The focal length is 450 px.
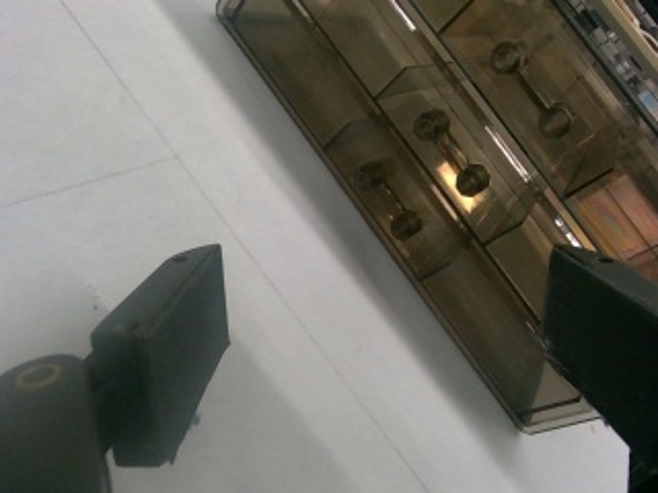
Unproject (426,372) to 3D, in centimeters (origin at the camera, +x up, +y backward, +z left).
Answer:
(-5.0, -17.6, -3.9)

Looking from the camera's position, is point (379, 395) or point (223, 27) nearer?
point (379, 395)

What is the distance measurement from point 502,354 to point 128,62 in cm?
18.3

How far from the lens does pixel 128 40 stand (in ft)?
0.542

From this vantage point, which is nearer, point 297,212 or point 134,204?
point 134,204

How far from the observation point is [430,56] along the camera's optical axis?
15.7 cm

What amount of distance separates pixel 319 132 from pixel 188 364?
0.452 feet

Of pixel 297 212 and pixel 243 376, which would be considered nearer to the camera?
pixel 243 376

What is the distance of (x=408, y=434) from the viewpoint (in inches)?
6.17

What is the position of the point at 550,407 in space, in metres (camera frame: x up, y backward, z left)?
(-0.067, -0.180, -0.091)

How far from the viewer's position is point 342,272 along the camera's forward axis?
17.4 cm

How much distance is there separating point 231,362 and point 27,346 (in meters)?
0.050

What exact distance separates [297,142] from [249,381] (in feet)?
0.346

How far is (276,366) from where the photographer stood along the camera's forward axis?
0.139m

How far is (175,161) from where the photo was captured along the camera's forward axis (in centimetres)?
15.2

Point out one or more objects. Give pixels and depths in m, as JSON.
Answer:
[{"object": "box", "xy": [471, 313], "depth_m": 0.186}]

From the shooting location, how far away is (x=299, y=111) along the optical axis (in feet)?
0.646

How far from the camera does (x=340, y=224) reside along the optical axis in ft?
0.613
